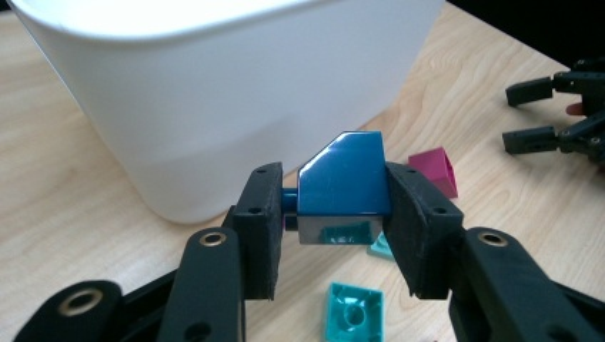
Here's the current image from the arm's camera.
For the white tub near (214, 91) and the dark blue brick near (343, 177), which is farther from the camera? The white tub.
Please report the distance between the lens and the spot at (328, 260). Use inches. 8.4 in.
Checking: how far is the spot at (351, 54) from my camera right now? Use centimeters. 17.4 cm.
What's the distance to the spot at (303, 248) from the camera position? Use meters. 0.217 m.
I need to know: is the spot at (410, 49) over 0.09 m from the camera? Yes.
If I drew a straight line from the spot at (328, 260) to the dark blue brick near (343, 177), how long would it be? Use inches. 4.9 in.
